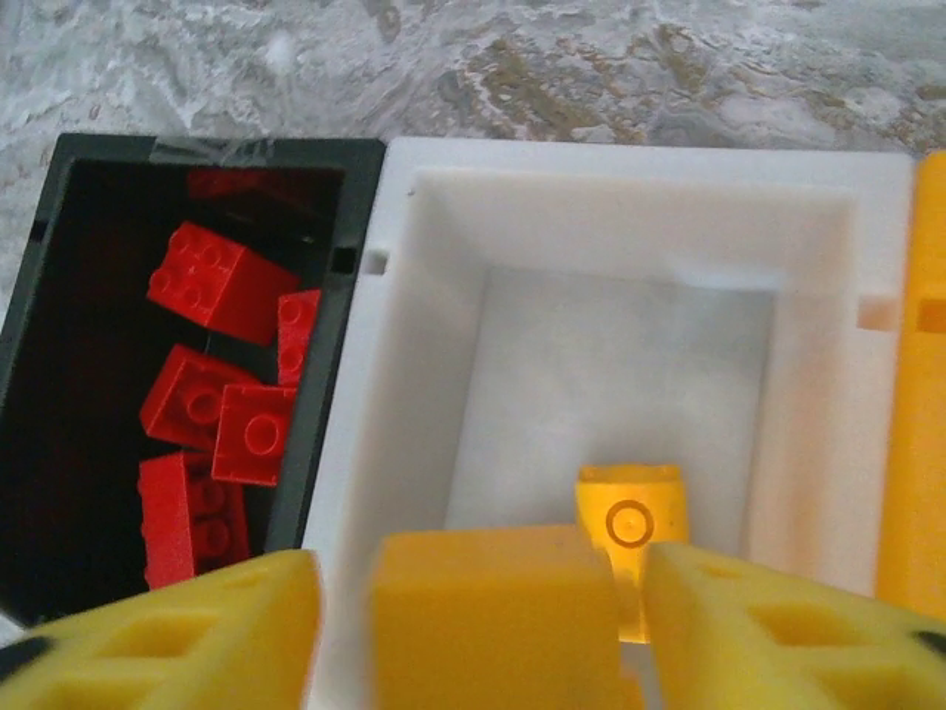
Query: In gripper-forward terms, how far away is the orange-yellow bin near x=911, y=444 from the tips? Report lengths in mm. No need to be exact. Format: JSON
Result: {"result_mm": 21}
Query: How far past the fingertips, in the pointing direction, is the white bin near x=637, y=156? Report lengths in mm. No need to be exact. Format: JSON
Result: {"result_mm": 71}
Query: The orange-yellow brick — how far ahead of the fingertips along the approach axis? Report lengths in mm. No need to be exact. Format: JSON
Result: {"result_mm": 58}
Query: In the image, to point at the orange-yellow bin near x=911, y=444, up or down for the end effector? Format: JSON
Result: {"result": "up"}
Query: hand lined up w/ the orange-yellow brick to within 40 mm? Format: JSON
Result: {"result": false}
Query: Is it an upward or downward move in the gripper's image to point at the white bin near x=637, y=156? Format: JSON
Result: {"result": "up"}
